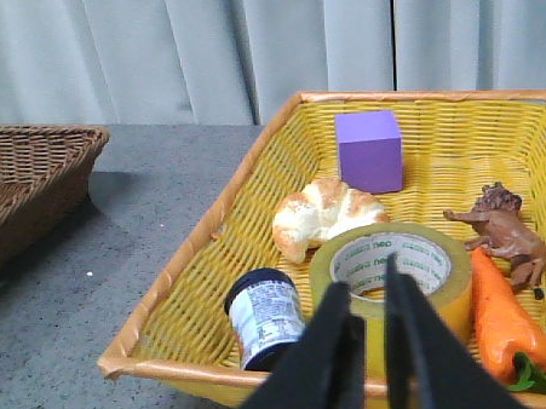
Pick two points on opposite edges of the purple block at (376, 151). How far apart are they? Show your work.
Real size ≈ 6.0 cm
Edge pixels: (338, 155), (402, 150)
Size in the image = √((402 − 338)² + (155 − 150)²) = 64 px
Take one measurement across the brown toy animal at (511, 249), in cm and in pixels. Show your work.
Real size ≈ 8.8 cm
Edge pixels: (478, 200), (537, 286)
Size in the image = √((537 − 478)² + (286 − 200)²) = 104 px
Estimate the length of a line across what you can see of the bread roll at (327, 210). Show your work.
Real size ≈ 8.6 cm
Edge pixels: (273, 239), (364, 192)
Size in the image = √((364 − 273)² + (239 − 192)²) = 102 px
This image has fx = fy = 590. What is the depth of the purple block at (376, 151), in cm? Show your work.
Distance = focal length × real size ÷ size in the image = 590 × 6.0 ÷ 64 = 55.3 cm
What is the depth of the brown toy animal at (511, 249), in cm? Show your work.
Distance = focal length × real size ÷ size in the image = 590 × 8.8 ÷ 104 = 49.9 cm
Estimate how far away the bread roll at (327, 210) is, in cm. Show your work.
Distance = focal length × real size ÷ size in the image = 590 × 8.6 ÷ 102 = 49.7 cm
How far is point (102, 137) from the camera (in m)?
0.611
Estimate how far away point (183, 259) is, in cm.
41.9
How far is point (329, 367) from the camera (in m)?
0.084
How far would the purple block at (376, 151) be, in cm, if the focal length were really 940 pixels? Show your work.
Distance = focal length × real size ÷ size in the image = 940 × 6.0 ÷ 64 = 88.1 cm
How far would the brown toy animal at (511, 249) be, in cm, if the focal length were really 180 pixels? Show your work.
Distance = focal length × real size ÷ size in the image = 180 × 8.8 ÷ 104 = 15.2 cm
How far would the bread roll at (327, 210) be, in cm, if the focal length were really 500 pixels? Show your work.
Distance = focal length × real size ÷ size in the image = 500 × 8.6 ÷ 102 = 42.2 cm
